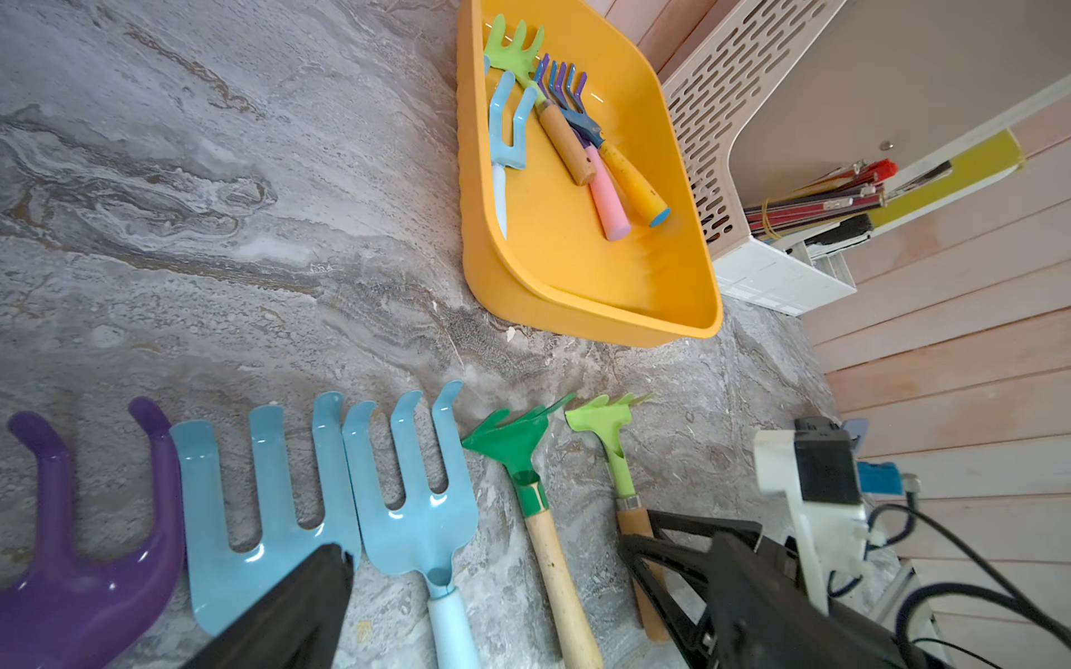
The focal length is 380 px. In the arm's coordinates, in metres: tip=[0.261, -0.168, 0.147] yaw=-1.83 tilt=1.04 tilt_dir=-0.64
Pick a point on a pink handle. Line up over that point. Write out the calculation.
Pink handle: at (608, 203)
Where the gripper would land: (392, 547)
Offset right in the picture ≈ 0.164 m
Offset up in the picture ≈ 0.288 m
Picture right, in the arm's axes = (cos(yaw), sin(yaw)) = (cos(-1.83), sin(-1.83)) = (-0.256, -0.967)
Picture up, in the arm's axes = (-sin(yaw), cos(yaw)) = (0.967, -0.256)
Move = offset right × picture right + offset up × picture up = 0.164 × (-0.256, -0.967) + 0.288 × (0.967, -0.256) = (0.237, -0.232) m
New position = tip + move = (0.261, -0.168) + (0.237, -0.232) = (0.498, -0.400) m
Distance to move = √(0.237² + (-0.232)²) = 0.332 m
Lined up already (within 0.02 m)? 0.332 ≥ 0.02, so no
